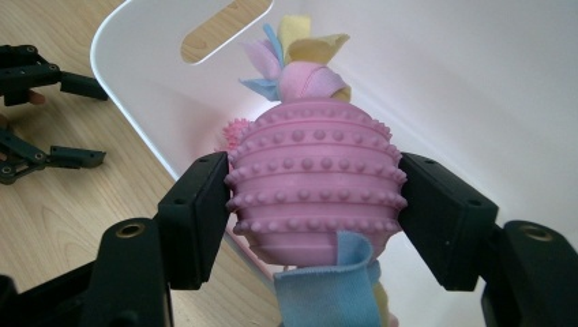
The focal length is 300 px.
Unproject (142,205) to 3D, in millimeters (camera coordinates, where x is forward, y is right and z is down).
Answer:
(264, -131, 38)

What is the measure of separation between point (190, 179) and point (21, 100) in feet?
1.005

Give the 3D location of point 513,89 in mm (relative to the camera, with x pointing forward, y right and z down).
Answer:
(181, 138, -46)

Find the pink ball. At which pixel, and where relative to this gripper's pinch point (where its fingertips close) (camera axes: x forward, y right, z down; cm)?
[314,180], offset (-3.8, -0.2, -0.2)

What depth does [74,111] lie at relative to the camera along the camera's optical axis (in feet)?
1.002

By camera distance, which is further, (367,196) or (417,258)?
(417,258)

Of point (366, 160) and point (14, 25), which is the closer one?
point (366, 160)

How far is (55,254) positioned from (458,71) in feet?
1.151

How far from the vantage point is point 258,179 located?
3.18 inches

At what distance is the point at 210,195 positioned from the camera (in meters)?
0.079

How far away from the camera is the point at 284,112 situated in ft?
0.274

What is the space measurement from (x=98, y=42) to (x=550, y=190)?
28.3 centimetres

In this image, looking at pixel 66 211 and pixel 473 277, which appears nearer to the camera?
pixel 473 277

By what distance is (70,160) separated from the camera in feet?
0.828

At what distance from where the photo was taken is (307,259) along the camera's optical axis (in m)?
0.075

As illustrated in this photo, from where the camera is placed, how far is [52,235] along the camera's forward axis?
0.259 m

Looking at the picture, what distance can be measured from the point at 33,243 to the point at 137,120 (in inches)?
8.44

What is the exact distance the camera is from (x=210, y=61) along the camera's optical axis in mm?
214
